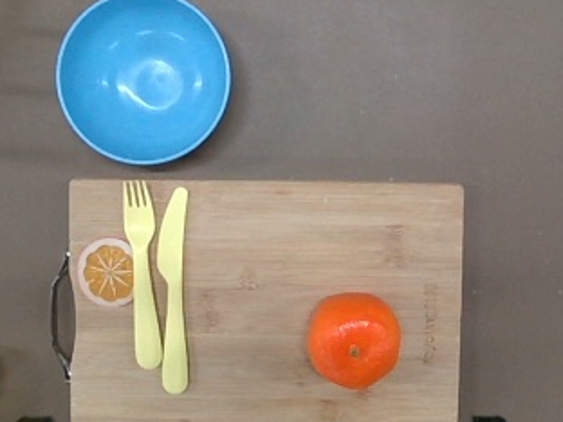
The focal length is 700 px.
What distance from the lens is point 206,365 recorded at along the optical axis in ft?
1.973

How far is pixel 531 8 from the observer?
1.870 ft

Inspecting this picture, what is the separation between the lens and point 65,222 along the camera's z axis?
1.986 feet

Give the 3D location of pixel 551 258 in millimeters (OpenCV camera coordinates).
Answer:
(231, 41, 592)

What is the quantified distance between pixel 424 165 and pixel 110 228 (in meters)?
0.269

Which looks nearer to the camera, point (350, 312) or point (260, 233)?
point (350, 312)

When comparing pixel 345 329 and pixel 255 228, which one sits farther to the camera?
pixel 255 228

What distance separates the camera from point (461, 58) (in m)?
0.577

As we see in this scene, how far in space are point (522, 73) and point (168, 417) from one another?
418mm

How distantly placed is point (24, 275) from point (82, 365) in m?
0.092

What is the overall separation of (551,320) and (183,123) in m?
0.354

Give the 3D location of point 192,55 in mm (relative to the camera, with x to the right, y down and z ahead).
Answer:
(-72, -127, 564)

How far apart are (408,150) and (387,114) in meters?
0.036

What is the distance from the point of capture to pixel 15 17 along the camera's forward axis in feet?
1.930

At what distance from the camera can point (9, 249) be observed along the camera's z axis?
61.0 centimetres

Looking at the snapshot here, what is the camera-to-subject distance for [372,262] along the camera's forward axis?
58.5 centimetres

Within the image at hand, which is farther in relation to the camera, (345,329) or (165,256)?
(165,256)

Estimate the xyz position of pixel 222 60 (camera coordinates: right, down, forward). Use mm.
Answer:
(-45, -117, 540)

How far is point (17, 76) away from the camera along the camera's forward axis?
0.594 meters

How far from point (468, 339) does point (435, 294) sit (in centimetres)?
5.4

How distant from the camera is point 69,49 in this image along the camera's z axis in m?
0.539
